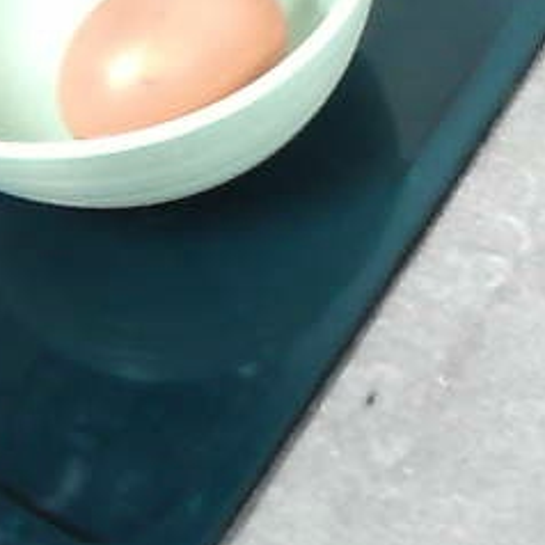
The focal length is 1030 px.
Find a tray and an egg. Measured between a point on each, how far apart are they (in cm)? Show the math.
Tray: pixel (79, 383), depth ≈ 24.9 cm
Egg: pixel (182, 37), depth ≈ 24.1 cm
Offset in the image plane ≈ 8.5 cm
Depth offset = 24.9 - 24.1 = 0.8 cm
Straight-line distance = √(offset in the image plane² + depth offset²) = √(8.5² + 0.8²) = 8.5 cm
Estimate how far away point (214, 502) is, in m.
0.233
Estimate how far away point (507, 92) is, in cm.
28.0
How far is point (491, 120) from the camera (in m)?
0.277
